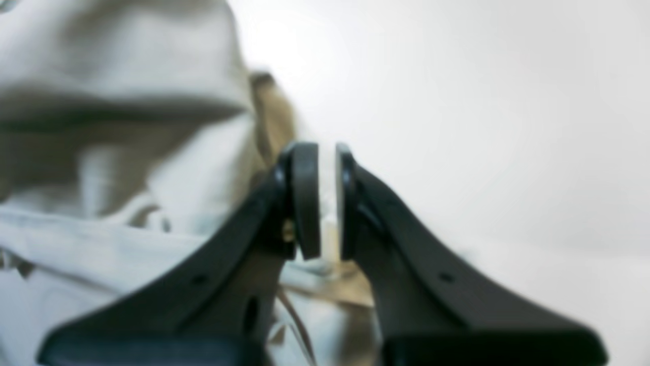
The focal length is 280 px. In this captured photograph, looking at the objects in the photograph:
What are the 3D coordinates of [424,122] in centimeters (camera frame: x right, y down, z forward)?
(5.5, -3.4, 15.6)

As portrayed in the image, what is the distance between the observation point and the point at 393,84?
159 mm

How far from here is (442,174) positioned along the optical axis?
0.154 metres

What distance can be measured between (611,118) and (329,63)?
0.154 m

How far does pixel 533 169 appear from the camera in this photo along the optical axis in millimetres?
149

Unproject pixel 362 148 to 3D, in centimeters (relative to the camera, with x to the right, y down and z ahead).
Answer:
(2.1, -2.0, 15.9)

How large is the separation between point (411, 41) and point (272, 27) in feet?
0.271

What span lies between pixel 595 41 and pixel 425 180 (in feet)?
0.384

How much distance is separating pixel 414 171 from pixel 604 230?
102 mm

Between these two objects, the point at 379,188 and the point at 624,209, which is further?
the point at 624,209

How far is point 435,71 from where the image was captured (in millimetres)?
157

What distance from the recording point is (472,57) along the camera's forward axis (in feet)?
0.507

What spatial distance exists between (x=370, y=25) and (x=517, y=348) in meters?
0.170

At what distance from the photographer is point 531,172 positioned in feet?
0.488

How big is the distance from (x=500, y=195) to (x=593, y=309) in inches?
2.89

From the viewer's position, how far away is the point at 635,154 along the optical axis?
14.3 cm

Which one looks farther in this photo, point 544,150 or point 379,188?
point 544,150

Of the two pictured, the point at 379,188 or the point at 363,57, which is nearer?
the point at 379,188

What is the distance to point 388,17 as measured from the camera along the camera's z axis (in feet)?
0.529

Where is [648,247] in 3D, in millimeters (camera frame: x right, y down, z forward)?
(166, 33, 139)

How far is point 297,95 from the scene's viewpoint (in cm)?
16.5
